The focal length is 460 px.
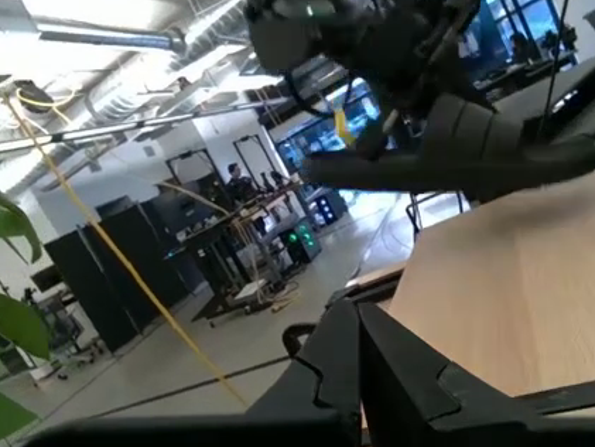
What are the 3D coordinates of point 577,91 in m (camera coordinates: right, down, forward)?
(0.709, -0.335, 1.135)

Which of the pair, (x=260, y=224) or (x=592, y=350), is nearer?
(x=592, y=350)

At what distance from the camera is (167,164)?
204.05 inches

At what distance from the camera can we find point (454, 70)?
400mm

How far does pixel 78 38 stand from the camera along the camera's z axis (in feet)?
12.162

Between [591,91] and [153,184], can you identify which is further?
[153,184]

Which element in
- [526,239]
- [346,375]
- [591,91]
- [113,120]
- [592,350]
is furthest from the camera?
[113,120]

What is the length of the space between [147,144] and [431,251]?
200.73 inches

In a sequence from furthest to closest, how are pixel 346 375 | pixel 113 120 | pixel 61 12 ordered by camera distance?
pixel 113 120 > pixel 61 12 > pixel 346 375

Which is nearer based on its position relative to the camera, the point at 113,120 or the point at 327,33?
the point at 327,33

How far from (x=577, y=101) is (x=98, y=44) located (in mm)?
3853

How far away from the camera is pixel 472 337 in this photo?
0.929 feet

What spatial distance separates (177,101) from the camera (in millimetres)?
5255

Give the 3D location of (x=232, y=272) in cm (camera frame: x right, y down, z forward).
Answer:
(-70.1, 53.3, 499.4)

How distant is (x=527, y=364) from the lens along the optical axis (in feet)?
0.761

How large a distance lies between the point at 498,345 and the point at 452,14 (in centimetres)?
28.7

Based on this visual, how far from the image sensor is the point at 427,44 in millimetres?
393

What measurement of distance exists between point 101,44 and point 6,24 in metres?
0.990

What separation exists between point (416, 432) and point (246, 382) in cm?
322.8

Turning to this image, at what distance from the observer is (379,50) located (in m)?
0.394

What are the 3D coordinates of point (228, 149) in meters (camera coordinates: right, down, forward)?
(-0.783, -0.840, 5.276)

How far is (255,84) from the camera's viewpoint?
216.22 inches

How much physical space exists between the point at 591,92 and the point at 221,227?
402.8cm
